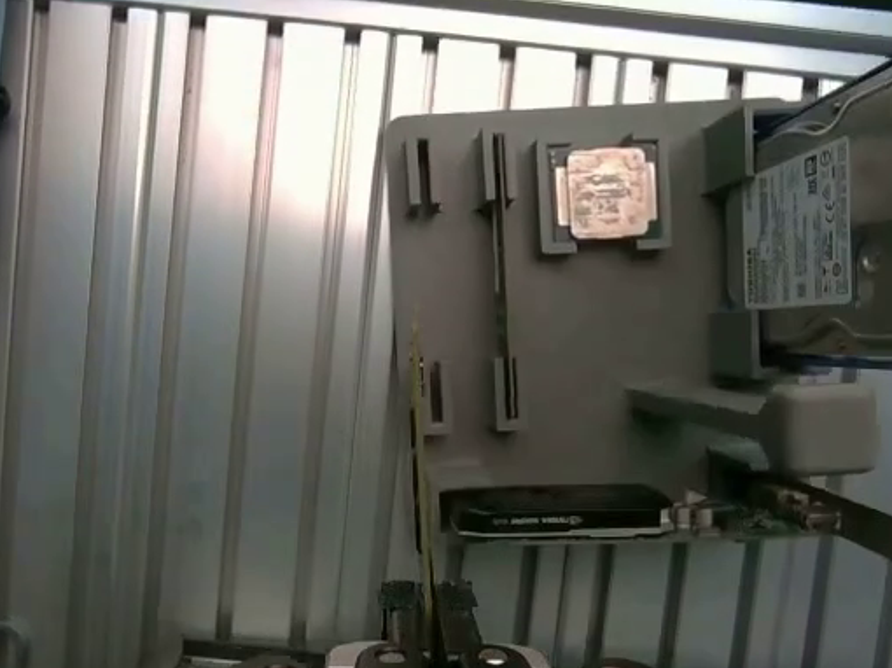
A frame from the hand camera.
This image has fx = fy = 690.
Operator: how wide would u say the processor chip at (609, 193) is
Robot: ~1.9in
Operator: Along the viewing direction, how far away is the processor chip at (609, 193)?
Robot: ~13.2in
